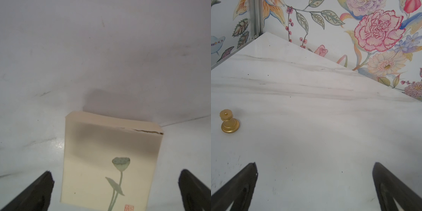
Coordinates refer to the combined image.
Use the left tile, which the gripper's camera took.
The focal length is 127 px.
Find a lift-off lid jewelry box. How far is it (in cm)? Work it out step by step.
Location: (109, 167)
Opposite edges: (64, 156), (154, 171)
Span in the image = √((154 − 64)² + (171 − 156)²) = 91 px
Actual span ≈ 8.4 cm
Distance = focal length × actual span / span in the image = 127 × 8.4 / 91 = 11.7 cm
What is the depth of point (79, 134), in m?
0.113
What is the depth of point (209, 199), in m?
0.068
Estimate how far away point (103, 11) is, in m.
0.133
